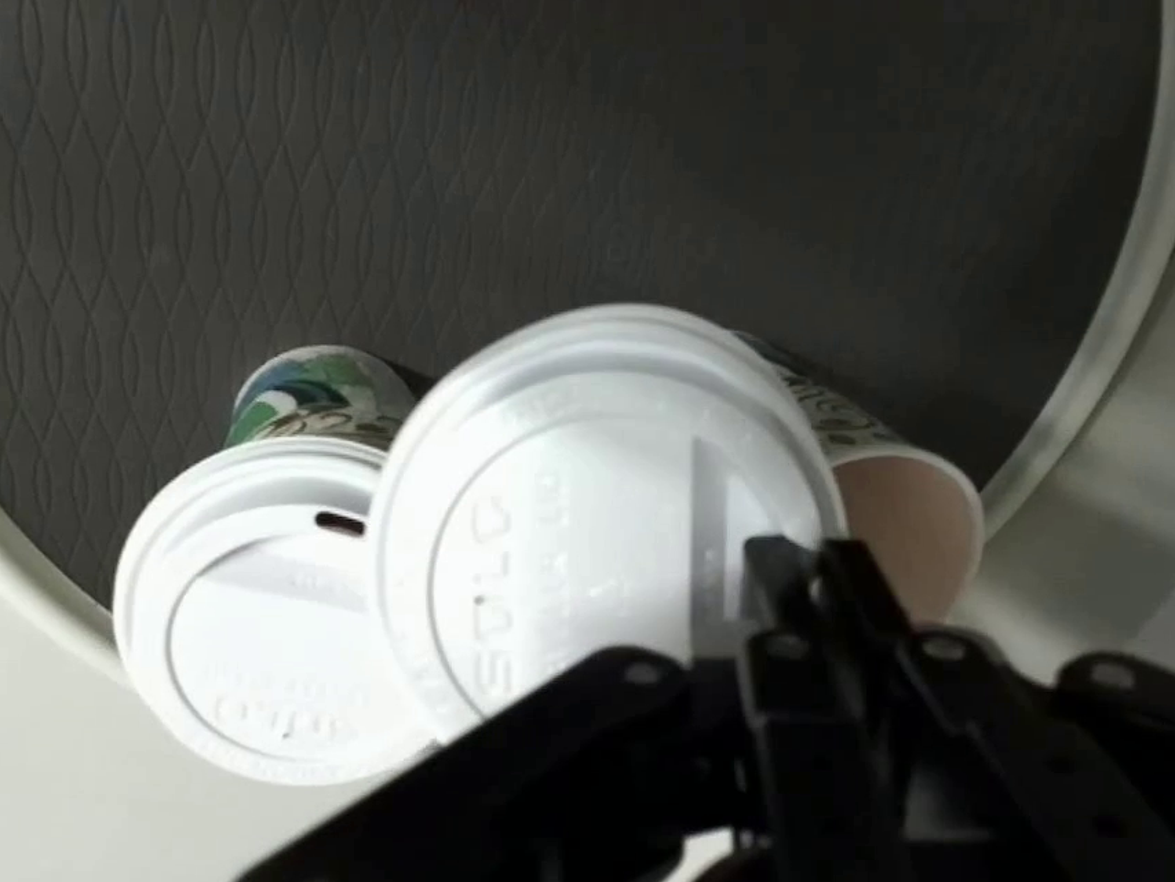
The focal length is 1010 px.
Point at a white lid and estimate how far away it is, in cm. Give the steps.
Pixel: (604, 452)
Opposite edges: (379, 567), (808, 428)
Size in the image = √((808 - 379)² + (567 - 428)²) = 451 px
True size ≈ 8.1 cm
Depth = focal length · true size / size in the image = 1010 · 8.1 / 451 = 18.1 cm
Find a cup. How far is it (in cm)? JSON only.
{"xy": [909, 498], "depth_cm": 28.5}
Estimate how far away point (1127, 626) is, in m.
0.418
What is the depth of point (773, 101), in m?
0.325
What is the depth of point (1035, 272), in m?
0.393
